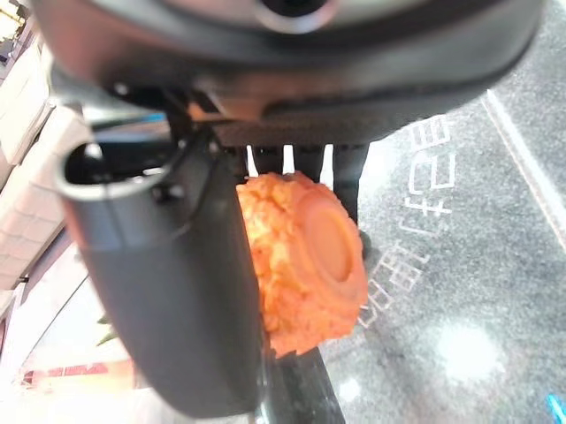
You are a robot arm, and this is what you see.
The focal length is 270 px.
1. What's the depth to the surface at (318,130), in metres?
0.075m
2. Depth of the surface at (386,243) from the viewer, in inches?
6.7in
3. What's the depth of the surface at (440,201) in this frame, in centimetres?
15.6cm
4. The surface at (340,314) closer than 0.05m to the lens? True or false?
False
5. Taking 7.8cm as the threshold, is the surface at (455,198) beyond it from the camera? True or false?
True
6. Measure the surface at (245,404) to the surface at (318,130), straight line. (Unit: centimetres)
7.9cm
